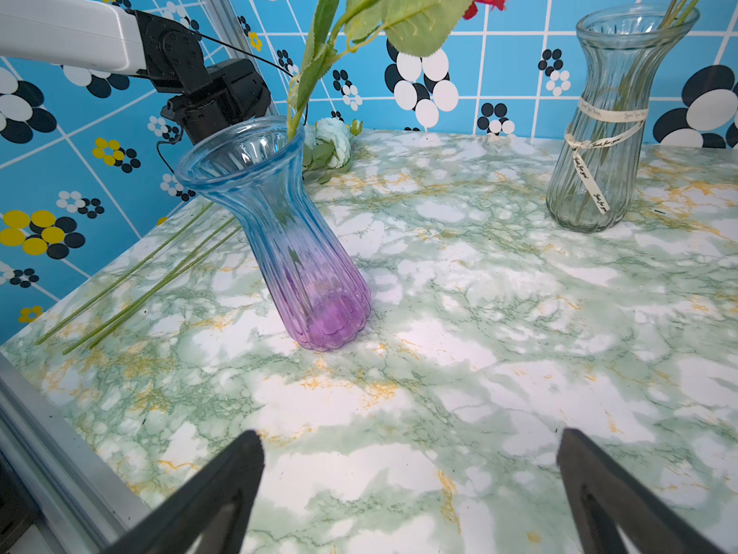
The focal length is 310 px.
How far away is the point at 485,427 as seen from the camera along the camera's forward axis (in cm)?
27.9

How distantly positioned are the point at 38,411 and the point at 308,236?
41.5cm

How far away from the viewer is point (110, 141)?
0.661 metres

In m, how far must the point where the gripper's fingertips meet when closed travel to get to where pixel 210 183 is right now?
0.206

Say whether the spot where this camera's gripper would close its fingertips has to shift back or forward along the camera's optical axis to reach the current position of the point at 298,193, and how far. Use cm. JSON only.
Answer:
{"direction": "forward", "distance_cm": 17.4}

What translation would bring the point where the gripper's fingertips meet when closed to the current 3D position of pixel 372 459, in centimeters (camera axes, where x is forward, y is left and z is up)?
(19.3, 0.6, -10.7)

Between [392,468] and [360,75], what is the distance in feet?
2.269

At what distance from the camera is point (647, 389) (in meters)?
0.261

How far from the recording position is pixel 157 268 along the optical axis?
0.568 meters

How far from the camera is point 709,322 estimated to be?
0.925 feet

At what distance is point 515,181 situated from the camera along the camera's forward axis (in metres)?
0.499

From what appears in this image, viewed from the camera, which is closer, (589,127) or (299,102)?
(299,102)

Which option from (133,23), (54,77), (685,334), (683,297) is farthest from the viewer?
(54,77)

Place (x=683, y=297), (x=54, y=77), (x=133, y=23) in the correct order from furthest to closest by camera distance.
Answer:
1. (x=54, y=77)
2. (x=133, y=23)
3. (x=683, y=297)

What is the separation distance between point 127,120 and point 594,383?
89.4cm

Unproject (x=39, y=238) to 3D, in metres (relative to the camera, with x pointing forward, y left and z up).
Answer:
(0.613, 0.575, 0.064)

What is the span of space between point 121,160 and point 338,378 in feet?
2.157

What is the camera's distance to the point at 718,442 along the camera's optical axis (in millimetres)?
224

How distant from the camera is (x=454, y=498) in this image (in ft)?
0.828

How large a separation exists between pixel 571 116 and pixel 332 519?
0.642 m

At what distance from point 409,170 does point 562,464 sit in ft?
1.846

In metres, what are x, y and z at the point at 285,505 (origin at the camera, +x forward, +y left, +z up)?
(0.284, 0.071, -0.187)

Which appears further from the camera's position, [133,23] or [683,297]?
[133,23]

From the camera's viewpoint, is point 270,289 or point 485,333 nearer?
point 270,289

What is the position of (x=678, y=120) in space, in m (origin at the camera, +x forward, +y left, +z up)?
(0.431, -0.488, 0.231)

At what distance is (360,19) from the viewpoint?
196 millimetres

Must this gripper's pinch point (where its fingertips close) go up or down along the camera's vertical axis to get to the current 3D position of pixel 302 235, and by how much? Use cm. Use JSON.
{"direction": "up", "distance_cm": 8.4}
